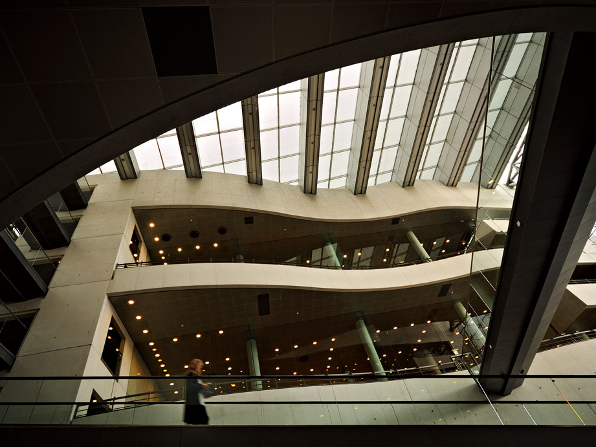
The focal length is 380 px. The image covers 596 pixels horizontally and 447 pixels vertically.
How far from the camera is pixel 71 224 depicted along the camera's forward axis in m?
17.3

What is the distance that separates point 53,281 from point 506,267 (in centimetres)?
1611

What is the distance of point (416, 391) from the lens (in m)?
10.9

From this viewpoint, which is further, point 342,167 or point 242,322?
point 342,167

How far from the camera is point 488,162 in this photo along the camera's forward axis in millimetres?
9067

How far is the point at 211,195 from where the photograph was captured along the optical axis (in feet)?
65.7

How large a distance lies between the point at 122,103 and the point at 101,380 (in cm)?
620

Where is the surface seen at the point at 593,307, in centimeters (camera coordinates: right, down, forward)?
(1594, 455, 2081)

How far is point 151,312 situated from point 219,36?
14.5 meters

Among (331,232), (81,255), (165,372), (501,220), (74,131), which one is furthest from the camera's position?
(331,232)

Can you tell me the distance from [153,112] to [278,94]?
1425 centimetres

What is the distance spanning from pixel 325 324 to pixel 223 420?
13.4 meters

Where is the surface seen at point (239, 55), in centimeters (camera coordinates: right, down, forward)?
(-73, -210, 472)

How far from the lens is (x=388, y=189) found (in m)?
25.2

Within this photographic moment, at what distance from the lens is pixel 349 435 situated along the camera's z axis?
7.61 m

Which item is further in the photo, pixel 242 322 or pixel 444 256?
pixel 444 256

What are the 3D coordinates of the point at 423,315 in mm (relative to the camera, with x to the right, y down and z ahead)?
(7018, 5142, 21364)

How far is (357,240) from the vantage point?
24040mm

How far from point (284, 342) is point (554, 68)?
17.0m

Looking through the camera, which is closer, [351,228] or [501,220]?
[501,220]

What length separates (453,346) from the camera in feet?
60.4

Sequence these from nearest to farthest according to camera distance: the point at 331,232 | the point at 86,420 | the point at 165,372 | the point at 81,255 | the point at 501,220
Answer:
the point at 86,420 < the point at 501,220 < the point at 81,255 < the point at 165,372 < the point at 331,232

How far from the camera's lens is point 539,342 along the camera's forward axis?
37.5 feet
